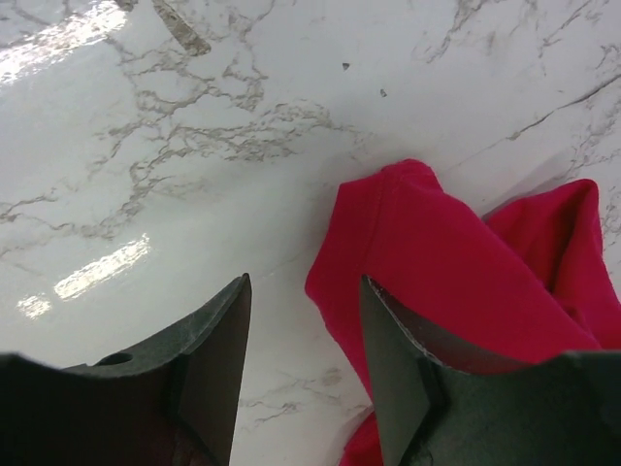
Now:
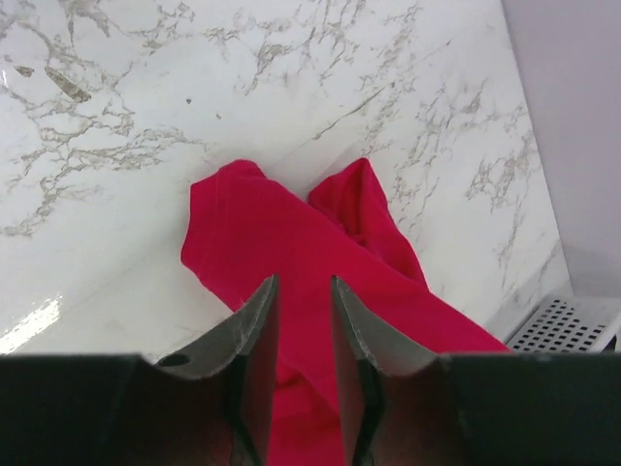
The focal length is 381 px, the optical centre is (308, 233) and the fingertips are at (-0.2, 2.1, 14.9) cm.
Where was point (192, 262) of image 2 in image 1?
[319, 293]
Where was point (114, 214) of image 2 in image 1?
[220, 220]
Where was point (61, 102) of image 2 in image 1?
[170, 53]
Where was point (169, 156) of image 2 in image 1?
[304, 147]
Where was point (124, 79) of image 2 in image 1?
[260, 24]
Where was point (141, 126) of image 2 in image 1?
[273, 99]
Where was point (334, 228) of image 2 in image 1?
[533, 280]
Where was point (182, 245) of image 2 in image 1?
[310, 268]
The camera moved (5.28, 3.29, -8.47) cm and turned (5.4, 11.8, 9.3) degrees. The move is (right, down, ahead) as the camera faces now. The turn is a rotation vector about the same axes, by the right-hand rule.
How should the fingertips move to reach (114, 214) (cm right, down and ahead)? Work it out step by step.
Match in image 1: (220, 220)
Lens distortion: small
With the camera's turn undone = (220, 220) rotated by (-5.4, -11.8, -9.3) degrees = (134, 279)
Shift in y = 279 - 214 = 65 px
Pixels from centre = 279 - 233 = 46 px
Depth = (focal length * move down - pixels from centre * move ahead) / shift = (381 * 3.29 - 46 * (-8.47)) / 65 = (1253.49 - (-389.62)) / 65 = 1643.11 / 65 = 25.3 cm
Right of the camera = (x - centre x) * depth / focal length = (114 - 308) * 25.3 / 381 = -12.9 cm
Down from the camera = (y - centre y) * depth / focal length = (214 - 233) * 25.3 / 381 = -1.3 cm
Offset = (right, down, depth) - fingertips = (-12.9, -1.3, 25.3) - (-0.2, 2.1, 14.9) = (-12.7, -3.4, 10.4) cm
Is that point where the fingertips would close? no
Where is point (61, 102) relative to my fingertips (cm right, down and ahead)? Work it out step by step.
Match in image 1: (170, 53)
Lens distortion: small
With the camera's turn undone = (170, 53) rotated by (-5.4, -11.8, -9.3) degrees = (53, 111)
Shift in y = 111 - 102 = 9 px, too small to triangulate
Depth ~ 22.7 cm
Right of the camera ~ -15.0 cm
Down from the camera ~ -8.0 cm
Offset = (right, down, depth) - fingertips = (-15.0, -8.0, 22.7) - (-0.2, 2.1, 14.9) = (-14.8, -10.1, 7.8) cm
Is that point where the fingertips would close? no
